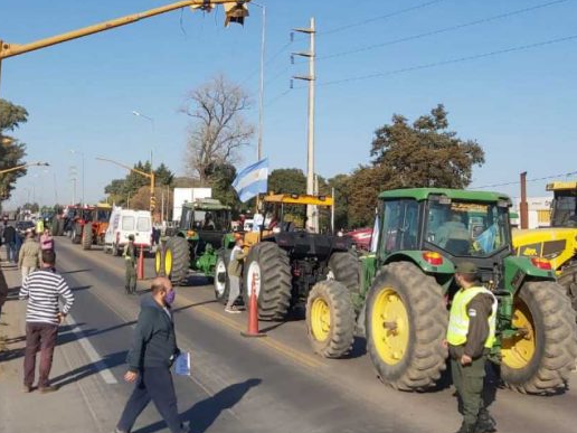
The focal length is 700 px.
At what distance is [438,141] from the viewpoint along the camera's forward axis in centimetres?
4598

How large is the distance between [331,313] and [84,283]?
13.4 metres

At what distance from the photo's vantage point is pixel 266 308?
1382cm

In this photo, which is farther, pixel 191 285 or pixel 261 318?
pixel 191 285

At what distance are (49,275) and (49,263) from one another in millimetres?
260

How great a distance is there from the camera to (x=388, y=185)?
45158 mm

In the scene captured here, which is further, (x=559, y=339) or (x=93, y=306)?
(x=93, y=306)

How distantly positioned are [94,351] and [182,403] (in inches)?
140

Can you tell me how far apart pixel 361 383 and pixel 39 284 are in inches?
168

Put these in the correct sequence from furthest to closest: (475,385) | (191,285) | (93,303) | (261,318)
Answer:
(191,285) → (93,303) → (261,318) → (475,385)

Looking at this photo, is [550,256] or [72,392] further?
[550,256]

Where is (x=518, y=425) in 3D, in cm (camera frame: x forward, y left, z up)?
(759, -241, -220)

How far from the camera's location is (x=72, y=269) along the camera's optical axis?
2746 cm

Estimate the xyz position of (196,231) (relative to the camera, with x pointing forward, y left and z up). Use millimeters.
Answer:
(22459, 2962, -468)

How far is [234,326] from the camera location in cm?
1412

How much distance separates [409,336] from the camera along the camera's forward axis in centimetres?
851

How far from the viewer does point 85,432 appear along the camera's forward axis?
6.89m

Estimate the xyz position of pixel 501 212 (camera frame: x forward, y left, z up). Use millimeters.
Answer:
(10143, -3005, 65)

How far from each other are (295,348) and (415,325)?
3712mm

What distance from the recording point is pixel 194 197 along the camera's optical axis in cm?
4937

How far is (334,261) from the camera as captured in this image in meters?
14.6

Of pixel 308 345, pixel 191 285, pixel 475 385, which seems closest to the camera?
pixel 475 385

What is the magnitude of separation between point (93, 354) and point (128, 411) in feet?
15.5
